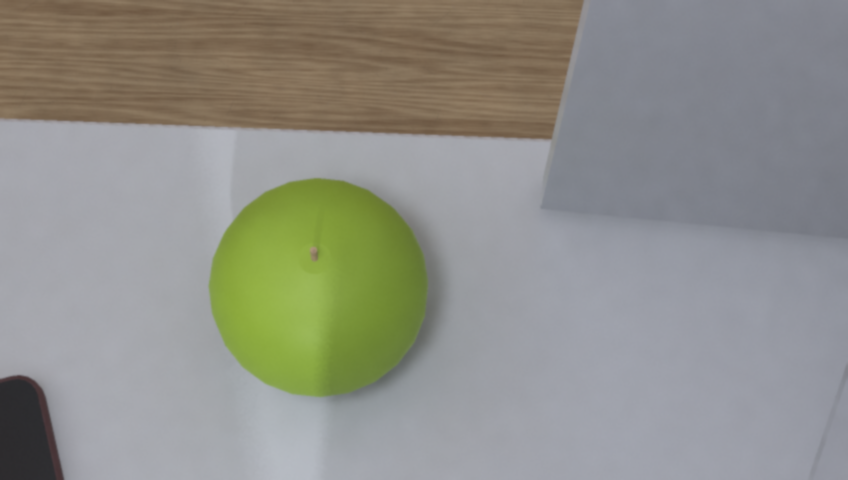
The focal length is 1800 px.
Q: Estimate, in the real 3D scene, the distance from pixel (660,178) to pixel (654,83). (in cm)
A: They're about 9.3 cm apart.
Q: Looking at this photo, what's the depth of pixel (185,319), in cm?
A: Pixel (185,319) sits about 72.6 cm away.
Q: What's the z-distance of pixel (473,313) from the camera, in cm?
A: The camera is 72.8 cm from pixel (473,313).
Q: Camera distance of pixel (847,434), in cm?
A: I'd say 70.2 cm.
